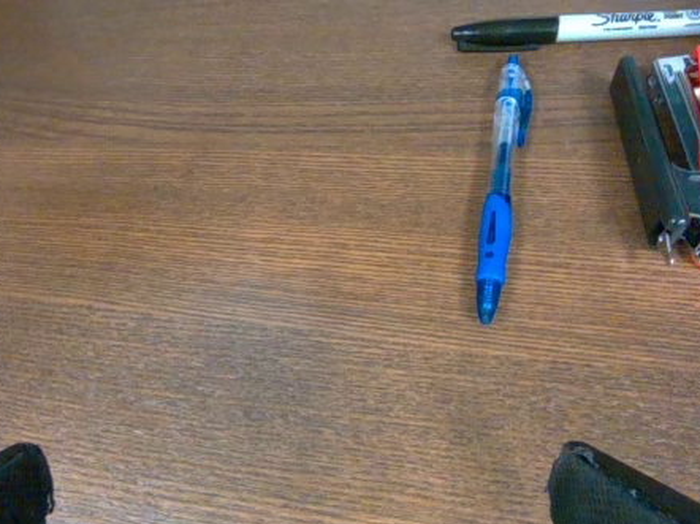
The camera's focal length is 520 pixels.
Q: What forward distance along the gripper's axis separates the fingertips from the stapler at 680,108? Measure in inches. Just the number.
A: 5.7
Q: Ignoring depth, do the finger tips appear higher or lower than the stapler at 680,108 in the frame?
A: Lower.
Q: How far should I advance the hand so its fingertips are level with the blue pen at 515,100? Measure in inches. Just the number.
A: 7.0
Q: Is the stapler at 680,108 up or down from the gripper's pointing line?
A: up
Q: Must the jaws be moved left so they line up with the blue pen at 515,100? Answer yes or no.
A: No.
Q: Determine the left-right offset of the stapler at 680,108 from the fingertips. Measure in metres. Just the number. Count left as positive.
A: -0.150
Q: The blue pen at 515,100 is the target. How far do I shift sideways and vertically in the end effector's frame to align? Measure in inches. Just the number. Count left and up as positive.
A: (-3.8, 1.8)
